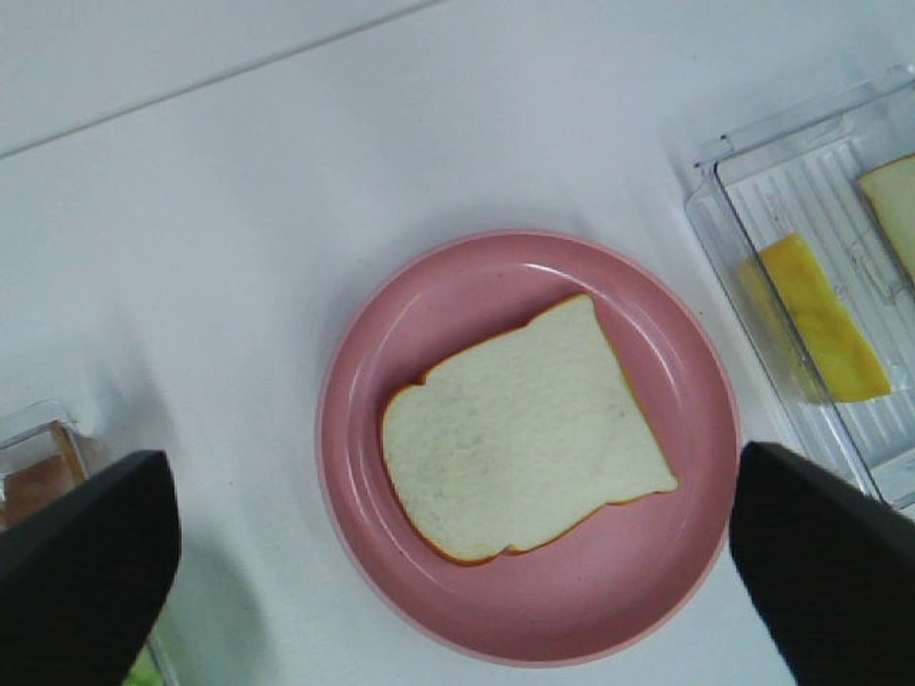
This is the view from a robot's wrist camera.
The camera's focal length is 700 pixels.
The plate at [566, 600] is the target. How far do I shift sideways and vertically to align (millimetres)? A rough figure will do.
58 right, 188 down
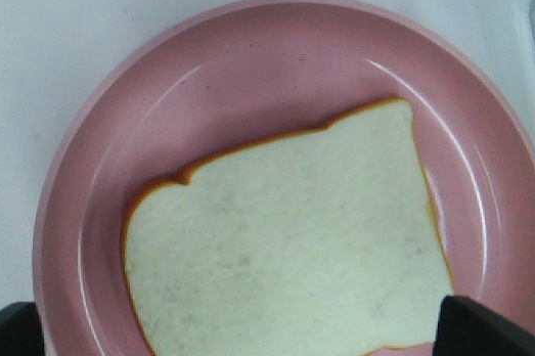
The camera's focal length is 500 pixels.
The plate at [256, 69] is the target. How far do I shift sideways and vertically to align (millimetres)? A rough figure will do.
9 right, 49 up
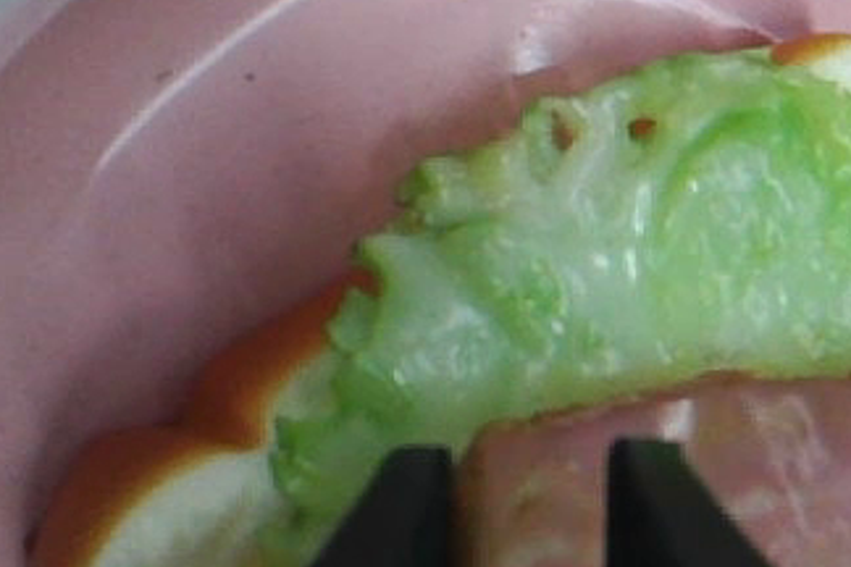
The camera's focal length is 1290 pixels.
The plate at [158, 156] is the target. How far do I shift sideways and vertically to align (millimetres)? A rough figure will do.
43 left, 23 up
